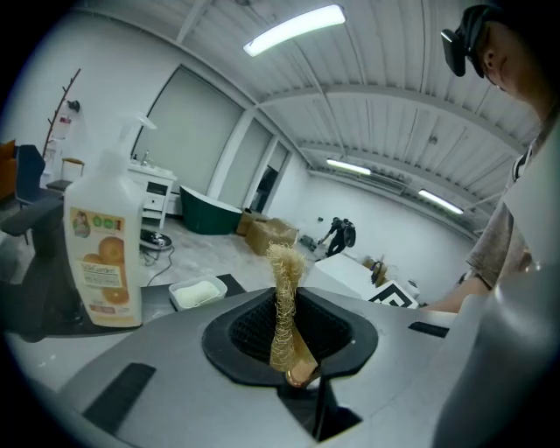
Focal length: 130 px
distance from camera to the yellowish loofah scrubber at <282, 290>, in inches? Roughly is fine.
roughly 4 in
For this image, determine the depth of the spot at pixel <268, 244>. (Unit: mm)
roughly 2399 mm
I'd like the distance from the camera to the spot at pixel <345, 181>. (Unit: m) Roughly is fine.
roughly 4.08 m
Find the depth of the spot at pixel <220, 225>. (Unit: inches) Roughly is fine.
roughly 92 in
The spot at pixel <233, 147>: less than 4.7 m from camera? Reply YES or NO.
YES
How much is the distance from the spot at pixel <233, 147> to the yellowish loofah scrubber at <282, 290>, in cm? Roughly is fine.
roughly 318 cm
